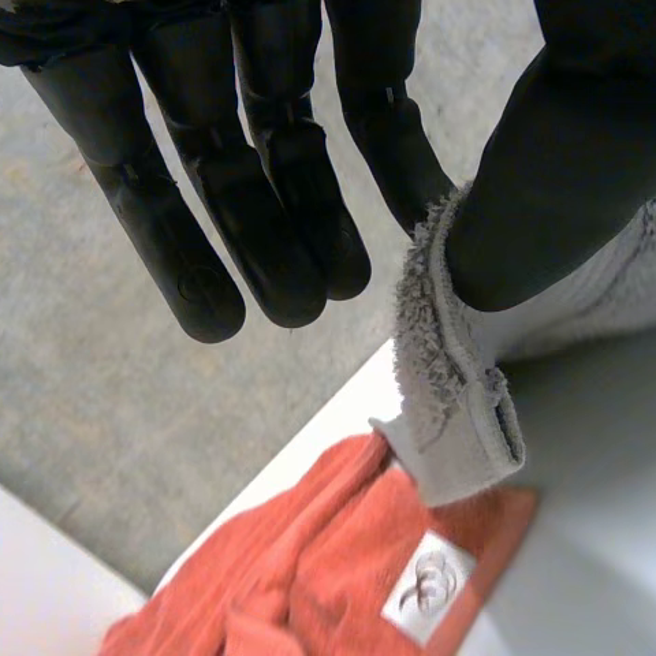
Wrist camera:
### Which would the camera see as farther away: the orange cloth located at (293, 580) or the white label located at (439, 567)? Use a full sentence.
As for the orange cloth located at (293, 580) and the white label located at (439, 567), the farther away is the orange cloth.

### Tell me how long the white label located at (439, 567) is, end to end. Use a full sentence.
End to end, the white label located at (439, 567) spans about 52 mm.

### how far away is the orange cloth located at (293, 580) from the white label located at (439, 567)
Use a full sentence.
The estimated distance from the orange cloth located at (293, 580) to the white label located at (439, 567) is 119 mm.

